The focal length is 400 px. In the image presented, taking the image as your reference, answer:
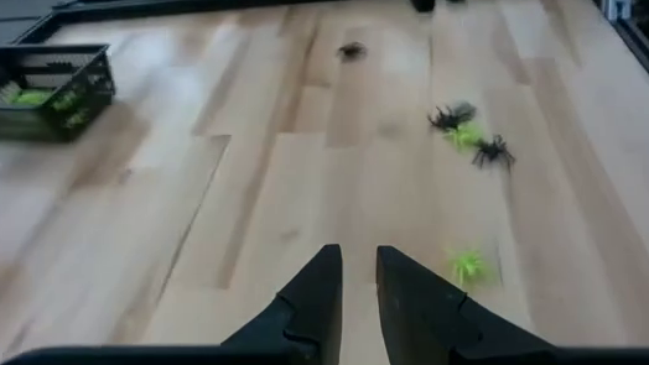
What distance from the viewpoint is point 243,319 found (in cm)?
23.6

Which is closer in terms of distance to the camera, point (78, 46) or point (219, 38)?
point (78, 46)

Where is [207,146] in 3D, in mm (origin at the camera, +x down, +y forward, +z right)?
(-32, 358, -104)

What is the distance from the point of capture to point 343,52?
0.44m

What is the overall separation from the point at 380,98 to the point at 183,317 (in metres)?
0.25

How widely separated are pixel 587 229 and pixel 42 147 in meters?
0.47

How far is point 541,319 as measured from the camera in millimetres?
214

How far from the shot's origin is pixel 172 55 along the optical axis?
495 mm

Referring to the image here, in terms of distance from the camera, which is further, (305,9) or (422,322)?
(305,9)

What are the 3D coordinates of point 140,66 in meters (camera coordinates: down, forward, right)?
(-0.140, 0.485, -0.222)

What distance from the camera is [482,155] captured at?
306 mm

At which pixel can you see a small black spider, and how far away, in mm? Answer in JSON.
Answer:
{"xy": [352, 51], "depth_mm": 441}

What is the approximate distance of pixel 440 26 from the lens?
0.46 metres

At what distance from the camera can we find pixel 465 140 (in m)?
0.32

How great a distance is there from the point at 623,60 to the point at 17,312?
0.53 meters

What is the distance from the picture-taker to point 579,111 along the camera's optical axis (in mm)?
325

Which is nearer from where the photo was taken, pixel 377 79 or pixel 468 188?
pixel 468 188

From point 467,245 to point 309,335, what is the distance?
8.44 inches
